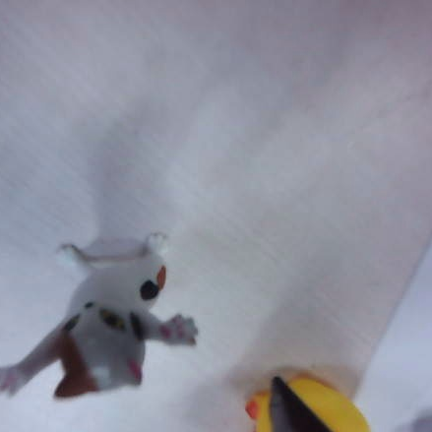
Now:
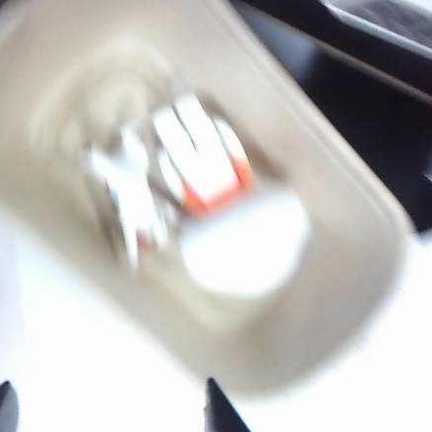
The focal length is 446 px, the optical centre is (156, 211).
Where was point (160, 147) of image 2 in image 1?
out of view
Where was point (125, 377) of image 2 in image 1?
out of view
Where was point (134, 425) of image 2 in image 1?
out of view
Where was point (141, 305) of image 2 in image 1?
out of view
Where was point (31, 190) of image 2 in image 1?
out of view
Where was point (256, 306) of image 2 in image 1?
out of view
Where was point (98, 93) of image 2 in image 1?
out of view
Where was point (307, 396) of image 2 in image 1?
out of view
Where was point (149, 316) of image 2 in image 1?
out of view
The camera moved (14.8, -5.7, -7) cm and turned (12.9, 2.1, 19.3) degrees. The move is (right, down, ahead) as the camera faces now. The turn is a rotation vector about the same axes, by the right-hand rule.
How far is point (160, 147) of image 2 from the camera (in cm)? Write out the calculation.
Match in image 1: out of view, so can't triangulate
Depth by eye ≈ 19.8 cm
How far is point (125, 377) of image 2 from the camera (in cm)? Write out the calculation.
Match in image 1: out of view, so can't triangulate
Depth by eye ≈ 22.7 cm
